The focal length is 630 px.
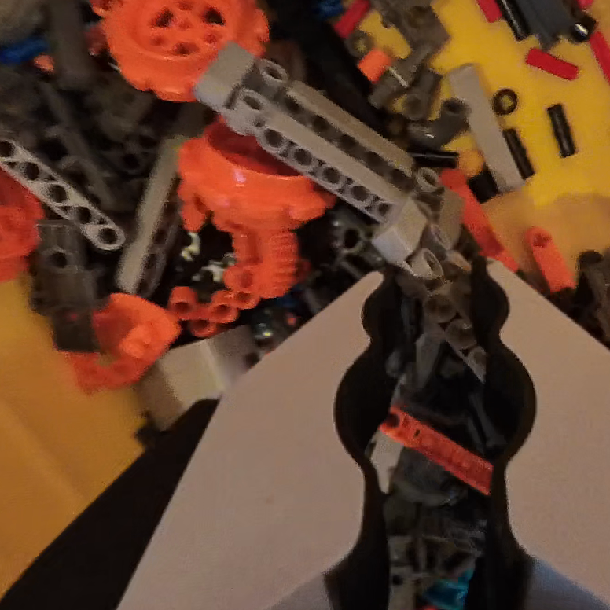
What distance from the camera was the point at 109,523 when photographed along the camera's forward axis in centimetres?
8.1

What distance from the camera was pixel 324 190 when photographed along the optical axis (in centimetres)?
16.3

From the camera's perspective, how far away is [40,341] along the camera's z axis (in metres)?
0.201

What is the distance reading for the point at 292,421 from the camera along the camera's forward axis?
92mm

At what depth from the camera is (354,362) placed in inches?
4.02

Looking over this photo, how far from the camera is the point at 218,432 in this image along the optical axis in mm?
93

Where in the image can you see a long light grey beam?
[318,143]
